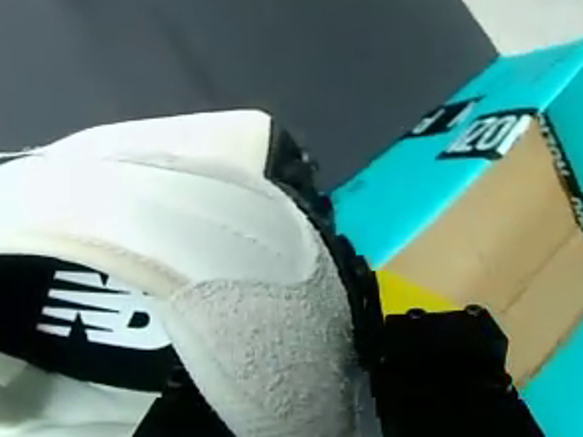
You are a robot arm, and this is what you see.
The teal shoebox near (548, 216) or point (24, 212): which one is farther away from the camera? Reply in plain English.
Looking at the teal shoebox near (548, 216) and point (24, 212), the one further back is the teal shoebox near (548, 216).
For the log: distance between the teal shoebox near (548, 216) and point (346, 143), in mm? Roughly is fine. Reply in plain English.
In the real scene, the teal shoebox near (548, 216) and point (346, 143) are separated by 276 millimeters, point to point.
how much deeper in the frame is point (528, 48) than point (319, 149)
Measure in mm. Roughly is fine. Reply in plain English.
Relative to the camera, point (528, 48) is deeper than point (319, 149) by 890 millimeters.
